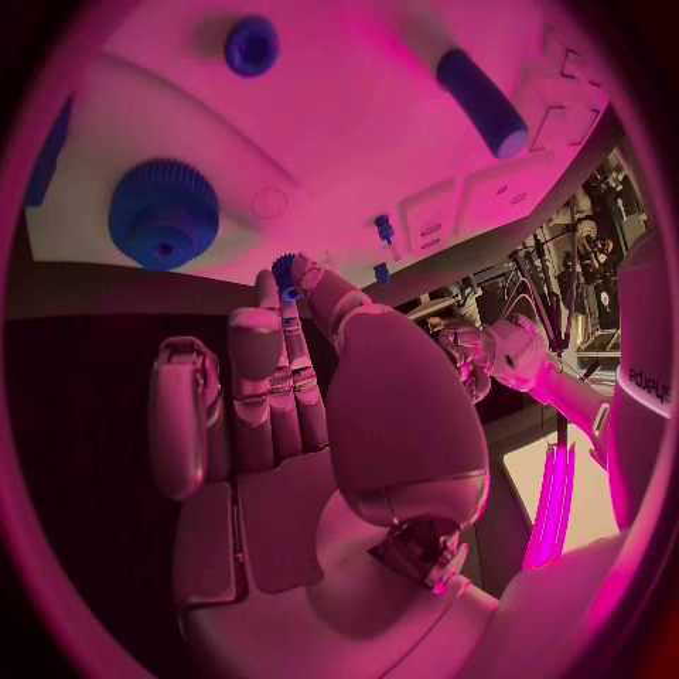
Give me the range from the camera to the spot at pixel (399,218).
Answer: 0.162 meters or so.
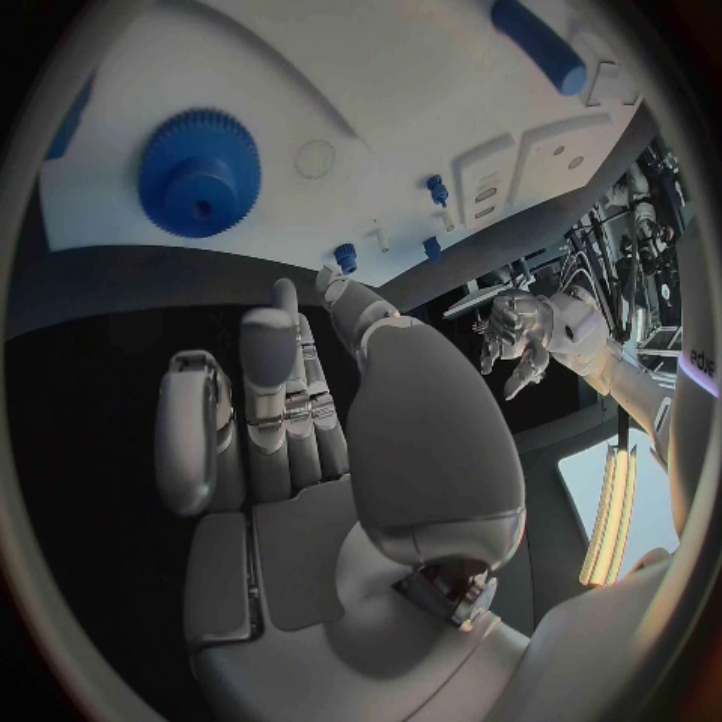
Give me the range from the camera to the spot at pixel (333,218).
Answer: 0.152 meters or so.
